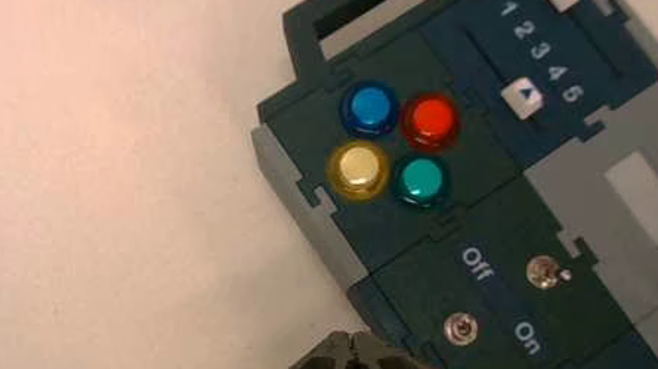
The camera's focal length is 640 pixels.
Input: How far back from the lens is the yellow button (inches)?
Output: 12.4in
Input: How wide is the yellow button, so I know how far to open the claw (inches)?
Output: 1.2in
